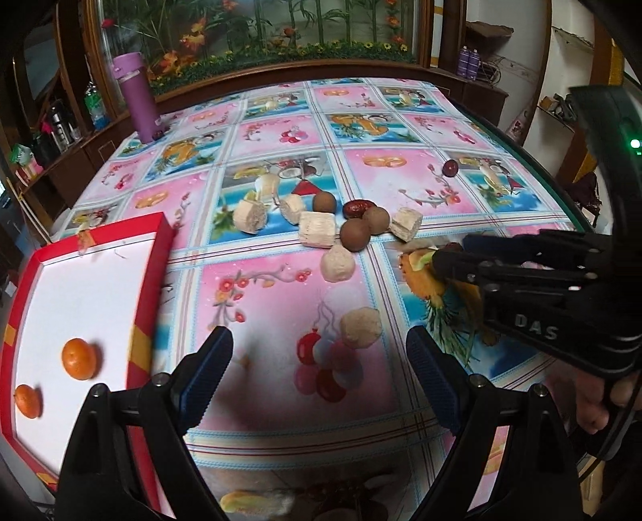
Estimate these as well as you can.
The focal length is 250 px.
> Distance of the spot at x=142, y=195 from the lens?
About 258mm.
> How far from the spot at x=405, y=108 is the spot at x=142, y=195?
About 482mm.
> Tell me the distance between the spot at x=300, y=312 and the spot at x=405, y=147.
About 258mm.
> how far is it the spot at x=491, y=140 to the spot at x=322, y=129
About 321mm.
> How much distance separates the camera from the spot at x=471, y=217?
About 207mm.
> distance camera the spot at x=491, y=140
About 333mm.
